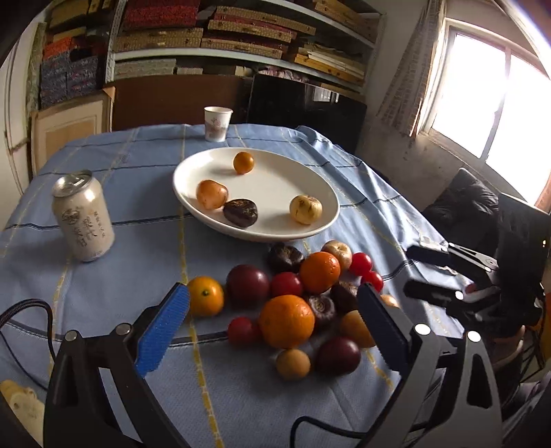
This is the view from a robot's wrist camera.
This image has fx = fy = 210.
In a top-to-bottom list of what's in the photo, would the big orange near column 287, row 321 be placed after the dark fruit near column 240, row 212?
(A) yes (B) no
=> A
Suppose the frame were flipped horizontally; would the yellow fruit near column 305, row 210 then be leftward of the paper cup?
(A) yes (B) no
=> A
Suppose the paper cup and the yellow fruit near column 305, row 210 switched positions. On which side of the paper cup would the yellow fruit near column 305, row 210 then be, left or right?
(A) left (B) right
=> A
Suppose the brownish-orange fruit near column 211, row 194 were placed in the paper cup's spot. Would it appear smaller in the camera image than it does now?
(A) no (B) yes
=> B
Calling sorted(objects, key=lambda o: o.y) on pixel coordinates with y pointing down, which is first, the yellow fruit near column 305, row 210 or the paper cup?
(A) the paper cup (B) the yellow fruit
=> A
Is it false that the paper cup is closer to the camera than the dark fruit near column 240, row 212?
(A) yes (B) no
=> A
